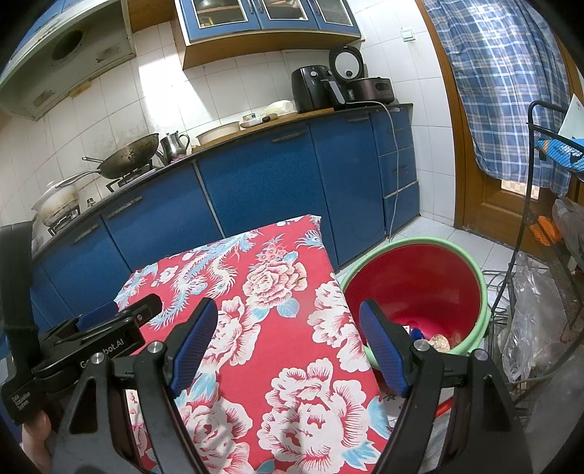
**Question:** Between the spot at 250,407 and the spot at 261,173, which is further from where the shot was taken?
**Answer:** the spot at 261,173

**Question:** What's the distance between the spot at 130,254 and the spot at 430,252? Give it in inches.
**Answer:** about 34.5 inches

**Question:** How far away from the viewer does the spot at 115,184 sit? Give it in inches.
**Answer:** about 29.7 inches

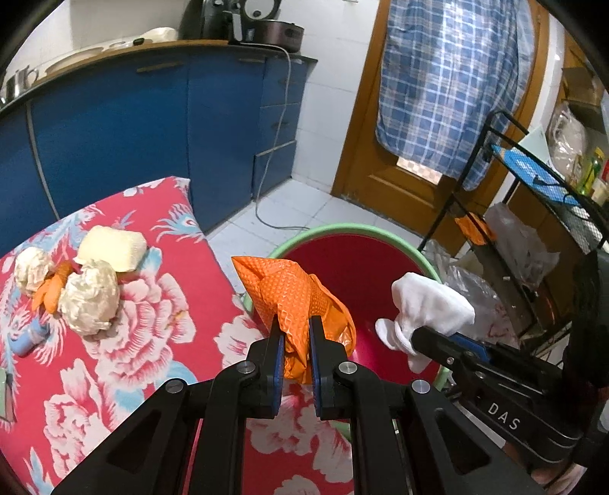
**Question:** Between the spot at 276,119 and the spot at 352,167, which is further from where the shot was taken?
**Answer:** the spot at 352,167

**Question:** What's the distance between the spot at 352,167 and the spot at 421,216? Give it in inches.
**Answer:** about 19.2 inches

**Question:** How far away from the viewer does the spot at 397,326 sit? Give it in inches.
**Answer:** about 6.3 inches

